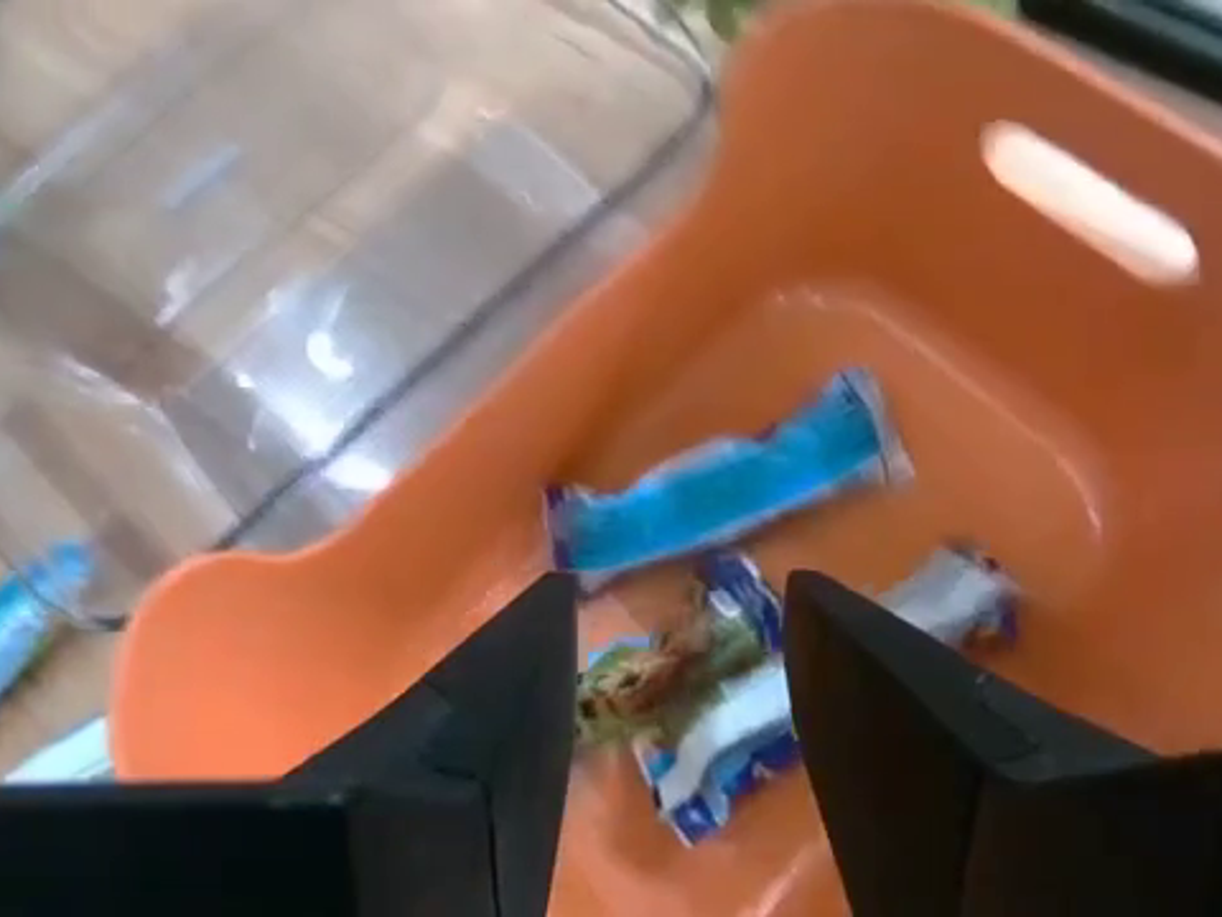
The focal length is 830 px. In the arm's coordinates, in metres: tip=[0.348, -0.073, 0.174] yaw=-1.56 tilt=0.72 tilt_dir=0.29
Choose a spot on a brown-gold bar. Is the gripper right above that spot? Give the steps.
Brown-gold bar: at (670, 686)
Going straight down, the gripper lands at: (755, 683)
Offset right in the image ≈ -0.027 m
Offset up in the image ≈ -0.001 m
Image right, in the arm's axes = (cos(yaw), sin(yaw)) = (cos(-1.56), sin(-1.56)) = (0.011, -1.000)
Image up, in the arm's axes = (-sin(yaw), cos(yaw)) = (1.000, 0.011)
Move = offset right × image right + offset up × image up = -0.027 × (0.011, -1.000) + (-0.001) × (1.000, 0.011) = (-0.001, 0.027) m
Goal = tip + move = (0.348, -0.073) + (-0.001, 0.027) = (0.347, -0.046) m
Distance to move = √((-0.001)² + 0.027²) = 0.027 m
Lined up (within 0.02 m)? 0.027 ≥ 0.02, so no
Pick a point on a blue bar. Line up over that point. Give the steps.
Blue bar: at (729, 485)
Going straight down, the gripper lands at: (755, 683)
Offset right in the image ≈ -0.005 m
Offset up in the image ≈ 0.065 m
Image right, in the arm's axes = (cos(yaw), sin(yaw)) = (cos(-1.56), sin(-1.56)) = (0.011, -1.000)
Image up, in the arm's axes = (-sin(yaw), cos(yaw)) = (1.000, 0.011)
Move = offset right × image right + offset up × image up = -0.005 × (0.011, -1.000) + 0.065 × (1.000, 0.011) = (0.065, 0.006) m
Goal = tip + move = (0.348, -0.073) + (0.065, 0.006) = (0.413, -0.067) m
Distance to move = √(0.065² + 0.006²) = 0.065 m
Lined up already (within 0.02 m)? 0.065 ≥ 0.02, so no
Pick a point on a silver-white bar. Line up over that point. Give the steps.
Silver-white bar: at (948, 599)
Going straight down, the gripper lands at: (755, 683)
Offset right in the image ≈ 0.062 m
Offset up in the image ≈ 0.025 m
Image right, in the arm's axes = (cos(yaw), sin(yaw)) = (cos(-1.56), sin(-1.56)) = (0.011, -1.000)
Image up, in the arm's axes = (-sin(yaw), cos(yaw)) = (1.000, 0.011)
Move = offset right × image right + offset up × image up = 0.062 × (0.011, -1.000) + 0.025 × (1.000, 0.011) = (0.026, -0.062) m
Goal = tip + move = (0.348, -0.073) + (0.026, -0.062) = (0.374, -0.135) m
Distance to move = √(0.026² + (-0.062)²) = 0.067 m
Lined up already (within 0.02 m)? 0.067 ≥ 0.02, so no
